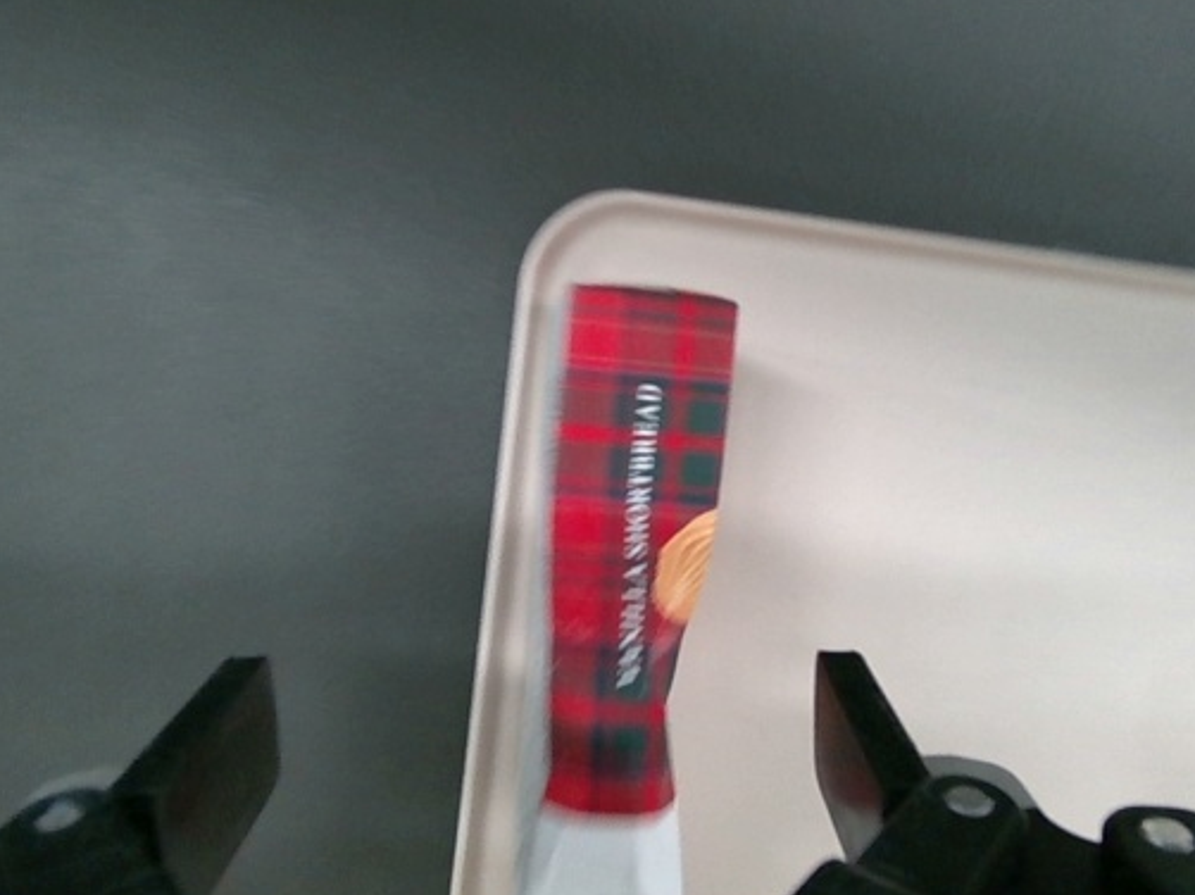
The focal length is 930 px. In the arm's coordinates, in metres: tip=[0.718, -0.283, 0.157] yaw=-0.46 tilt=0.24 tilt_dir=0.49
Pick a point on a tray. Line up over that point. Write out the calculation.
Tray: pixel (1027, 493)
Going straight down, the gripper lands at: (506, 535)
Error right in the image ≈ 0.188 m
Error up in the image ≈ 0.008 m
Image right, in the arm's axes = (cos(yaw), sin(yaw)) = (cos(-0.46), sin(-0.46)) = (0.896, -0.444)
Image up, in the arm's axes = (-sin(yaw), cos(yaw)) = (0.444, 0.896)
Move = error right × image right + error up × image up = 0.188 × (0.896, -0.444) + 0.008 × (0.444, 0.896) = (0.172, -0.076) m
Target = tip + move = (0.718, -0.283) + (0.172, -0.076) = (0.890, -0.359) m
Distance to move = √(0.172² + (-0.076)²) = 0.188 m
Lined up before the move (within 0.02 m)? 0.188 ≥ 0.02, so no
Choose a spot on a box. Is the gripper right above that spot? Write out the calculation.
Box: pixel (639, 555)
Going straight down, the gripper lands at: (506, 535)
Error right in the image ≈ 0.027 m
Error up in the image ≈ 0.009 m, after correcting for the viewing angle (in raw pixels, the point is below the landing spot)
Image right, in the arm's axes = (cos(yaw), sin(yaw)) = (cos(-0.46), sin(-0.46)) = (0.896, -0.444)
Image up, in the arm's axes = (-sin(yaw), cos(yaw)) = (0.444, 0.896)
Move = error right × image right + error up × image up = 0.027 × (0.896, -0.444) + 0.009 × (0.444, 0.896) = (0.028, -0.004) m
Target = tip + move = (0.718, -0.283) + (0.028, -0.004) = (0.746, -0.287) m
Distance to move = √(0.028² + (-0.004)²) = 0.028 m
Lined up (within 0.02 m)? 0.028 ≥ 0.02, so no
